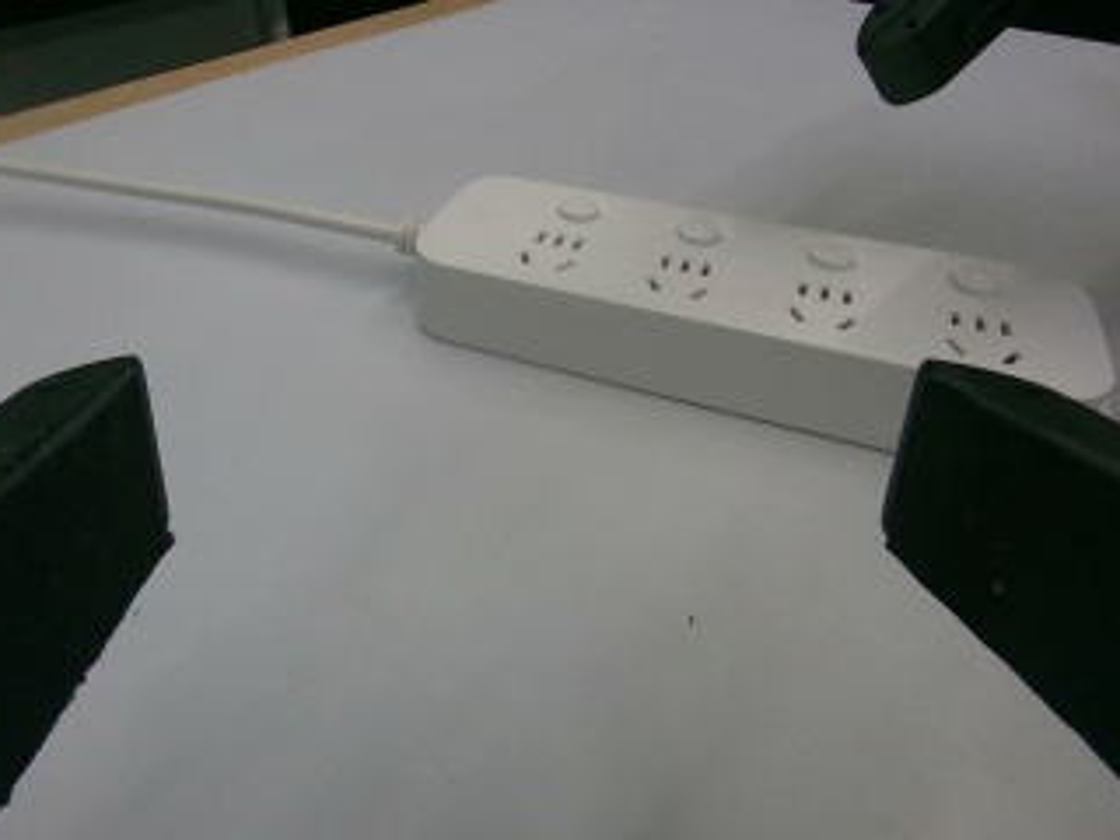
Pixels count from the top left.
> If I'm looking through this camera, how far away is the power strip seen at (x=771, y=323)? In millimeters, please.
The depth is 222 millimeters.
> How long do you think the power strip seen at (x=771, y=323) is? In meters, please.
About 0.197 meters.
